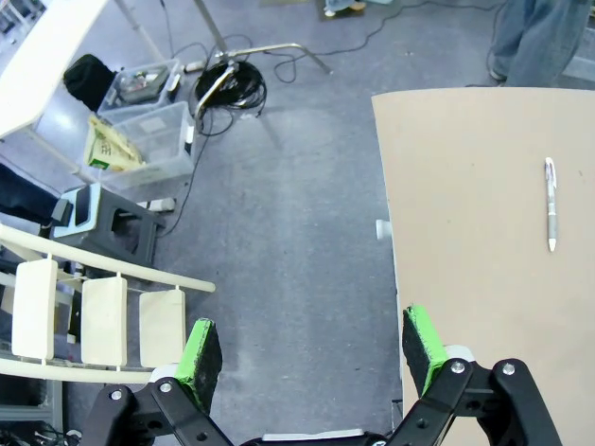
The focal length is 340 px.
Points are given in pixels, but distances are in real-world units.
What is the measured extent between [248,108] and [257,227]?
68.1 cm

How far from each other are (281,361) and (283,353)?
0.031 meters

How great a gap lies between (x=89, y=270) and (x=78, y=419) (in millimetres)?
807

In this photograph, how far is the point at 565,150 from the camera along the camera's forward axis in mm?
409

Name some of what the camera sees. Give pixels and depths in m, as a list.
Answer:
- table (464, 308): 0.375 m
- white pen (551, 205): 0.382 m

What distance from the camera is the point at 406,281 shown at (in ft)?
1.325

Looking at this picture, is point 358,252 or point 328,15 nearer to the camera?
point 358,252

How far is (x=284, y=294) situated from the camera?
1.338 metres

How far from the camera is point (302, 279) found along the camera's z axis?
1.343 meters

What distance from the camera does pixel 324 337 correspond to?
4.086 feet

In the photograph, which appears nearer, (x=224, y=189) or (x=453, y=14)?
(x=224, y=189)

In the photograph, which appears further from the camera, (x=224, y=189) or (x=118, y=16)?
(x=118, y=16)

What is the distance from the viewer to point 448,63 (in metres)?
1.561

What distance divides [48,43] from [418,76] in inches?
68.54

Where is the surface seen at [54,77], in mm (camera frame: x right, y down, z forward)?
(-792, -480, 847)

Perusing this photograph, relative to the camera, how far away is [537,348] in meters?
0.332

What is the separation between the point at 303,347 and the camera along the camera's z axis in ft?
4.101

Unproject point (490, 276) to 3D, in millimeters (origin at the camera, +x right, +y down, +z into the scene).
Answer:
(242, 67, 380)
